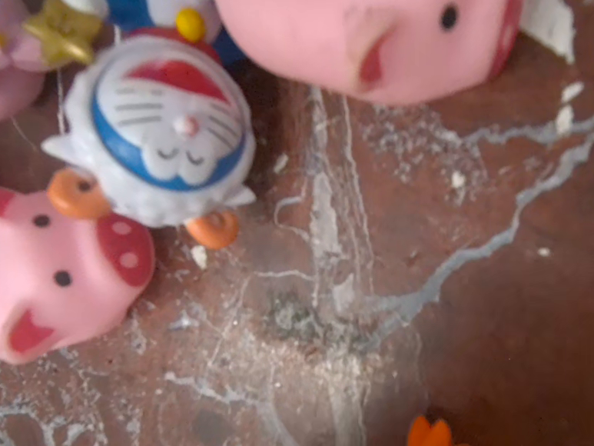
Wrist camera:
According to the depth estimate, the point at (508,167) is 87 millimetres from the camera.
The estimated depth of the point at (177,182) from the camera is 92 millimetres.
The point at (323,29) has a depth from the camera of 78 millimetres.
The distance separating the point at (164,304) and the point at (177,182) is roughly 41 millimetres.
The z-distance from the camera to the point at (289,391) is 110 millimetres.
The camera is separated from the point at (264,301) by 111 millimetres.
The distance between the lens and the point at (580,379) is 82 millimetres.
